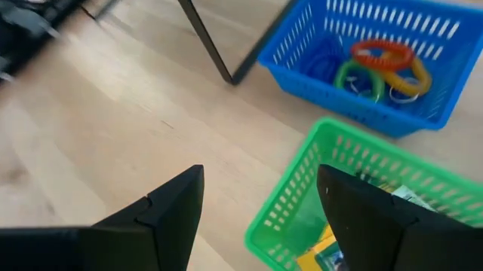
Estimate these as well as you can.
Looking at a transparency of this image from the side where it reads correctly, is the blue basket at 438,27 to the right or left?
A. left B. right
B
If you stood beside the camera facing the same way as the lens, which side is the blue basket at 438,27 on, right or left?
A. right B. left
A
